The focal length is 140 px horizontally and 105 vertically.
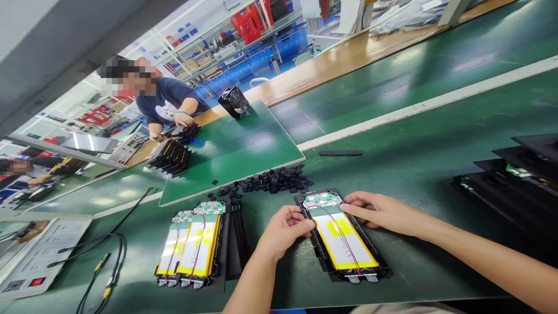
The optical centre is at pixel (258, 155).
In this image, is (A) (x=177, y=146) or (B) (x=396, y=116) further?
(A) (x=177, y=146)

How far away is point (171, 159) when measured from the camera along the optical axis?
581mm

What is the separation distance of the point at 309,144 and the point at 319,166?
4.18 inches

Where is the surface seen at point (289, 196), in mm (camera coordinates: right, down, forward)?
(86, 150, 376)

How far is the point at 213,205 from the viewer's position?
31.2 centimetres

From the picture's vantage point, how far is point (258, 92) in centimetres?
322.3

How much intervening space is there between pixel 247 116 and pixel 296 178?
22.32 inches

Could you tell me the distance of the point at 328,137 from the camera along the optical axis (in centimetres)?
43.9

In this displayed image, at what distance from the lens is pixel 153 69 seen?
0.940 m

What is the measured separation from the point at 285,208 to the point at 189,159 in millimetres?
558

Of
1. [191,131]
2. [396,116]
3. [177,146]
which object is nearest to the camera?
[396,116]

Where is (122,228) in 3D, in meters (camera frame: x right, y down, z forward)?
(-0.589, 0.425, 0.591)

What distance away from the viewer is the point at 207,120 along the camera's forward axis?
101.0cm

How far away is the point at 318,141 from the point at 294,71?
2.257 m

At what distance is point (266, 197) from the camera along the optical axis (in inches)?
15.80

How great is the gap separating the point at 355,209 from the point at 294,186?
0.153 meters

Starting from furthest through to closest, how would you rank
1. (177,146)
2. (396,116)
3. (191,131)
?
(191,131) → (177,146) → (396,116)

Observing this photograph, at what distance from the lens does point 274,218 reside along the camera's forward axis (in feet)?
0.933

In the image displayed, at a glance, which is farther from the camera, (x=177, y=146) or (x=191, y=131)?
(x=191, y=131)

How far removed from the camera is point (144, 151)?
126.5cm

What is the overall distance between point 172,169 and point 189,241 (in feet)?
1.458

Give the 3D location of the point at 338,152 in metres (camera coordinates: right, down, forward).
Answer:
(0.234, -0.012, 0.396)
